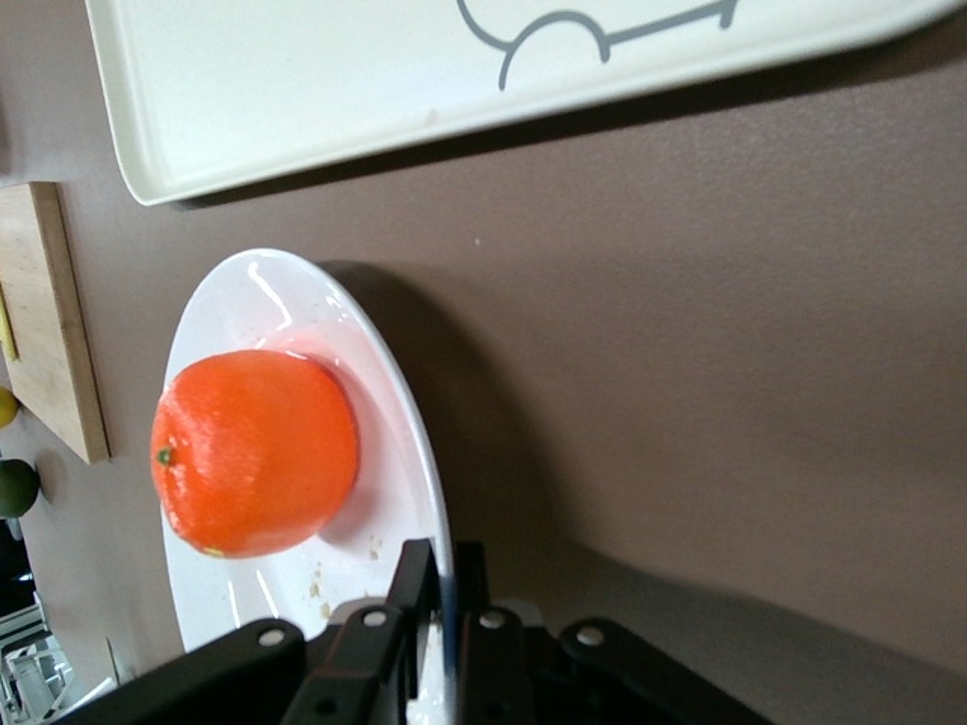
- What would you say the width of the orange at (253,434) is?
- 65 millimeters.
- How much distance separates the camera from the orange at (253,434)?
- 179 millimeters.
- From where the camera stands, is the cutting board at (52,373) or the plate at (263,301) closer?
- The plate.
